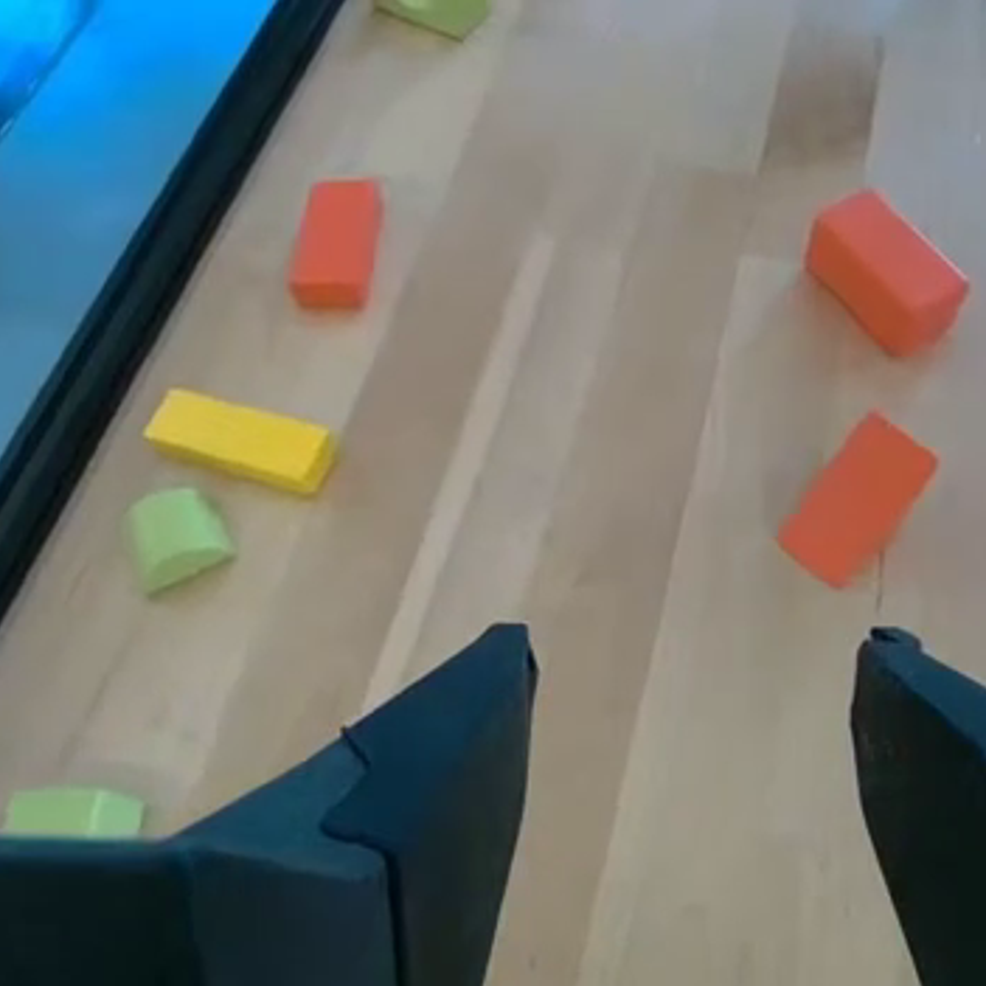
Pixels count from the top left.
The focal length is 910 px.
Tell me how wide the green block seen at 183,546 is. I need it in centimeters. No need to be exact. 3 cm
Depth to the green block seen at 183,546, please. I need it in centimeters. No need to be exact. 33 cm
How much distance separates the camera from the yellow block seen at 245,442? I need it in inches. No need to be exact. 14 in
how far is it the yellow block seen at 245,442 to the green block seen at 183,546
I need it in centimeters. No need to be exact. 5 cm
